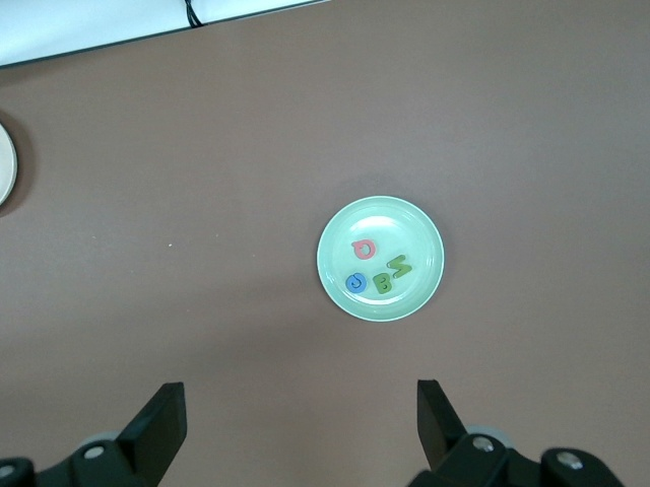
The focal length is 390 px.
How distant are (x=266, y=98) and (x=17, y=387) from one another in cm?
66.3

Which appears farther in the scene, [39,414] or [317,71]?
[39,414]

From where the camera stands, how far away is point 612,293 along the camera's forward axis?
0.62 meters

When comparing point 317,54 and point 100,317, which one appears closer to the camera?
point 317,54

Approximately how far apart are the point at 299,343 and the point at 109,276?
343mm

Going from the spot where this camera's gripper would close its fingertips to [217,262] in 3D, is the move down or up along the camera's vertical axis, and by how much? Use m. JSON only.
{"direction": "up", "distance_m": 0.031}

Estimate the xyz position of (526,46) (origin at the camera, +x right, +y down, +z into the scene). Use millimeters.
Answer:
(310, -310, 605)

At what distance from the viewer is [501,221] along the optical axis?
62.3 centimetres

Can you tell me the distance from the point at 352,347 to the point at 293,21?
0.54 meters

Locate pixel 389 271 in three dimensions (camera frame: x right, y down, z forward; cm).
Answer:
(10.0, 4.2, 63.6)

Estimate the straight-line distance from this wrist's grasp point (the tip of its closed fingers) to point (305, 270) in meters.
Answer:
0.48

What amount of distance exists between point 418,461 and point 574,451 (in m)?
0.64

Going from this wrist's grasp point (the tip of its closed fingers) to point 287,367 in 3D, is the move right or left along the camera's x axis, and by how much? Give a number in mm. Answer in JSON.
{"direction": "left", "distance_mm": 55}

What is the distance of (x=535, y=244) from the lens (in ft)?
2.04

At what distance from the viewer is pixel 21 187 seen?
0.66 meters

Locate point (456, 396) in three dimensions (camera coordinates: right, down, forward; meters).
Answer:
(0.212, 0.249, 0.643)

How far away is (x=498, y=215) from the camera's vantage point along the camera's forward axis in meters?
0.62

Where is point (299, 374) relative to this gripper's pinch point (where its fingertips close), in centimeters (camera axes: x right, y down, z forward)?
(-3.7, 15.8, 49.4)

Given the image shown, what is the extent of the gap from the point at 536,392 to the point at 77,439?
79.0 centimetres

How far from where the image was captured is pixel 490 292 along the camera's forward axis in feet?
2.07

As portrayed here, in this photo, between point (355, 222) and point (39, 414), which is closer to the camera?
point (355, 222)

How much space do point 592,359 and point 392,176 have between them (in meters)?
0.44

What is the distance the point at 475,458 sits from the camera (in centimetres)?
9.8

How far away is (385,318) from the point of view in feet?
2.05

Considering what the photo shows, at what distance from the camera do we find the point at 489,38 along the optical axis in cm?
60.7
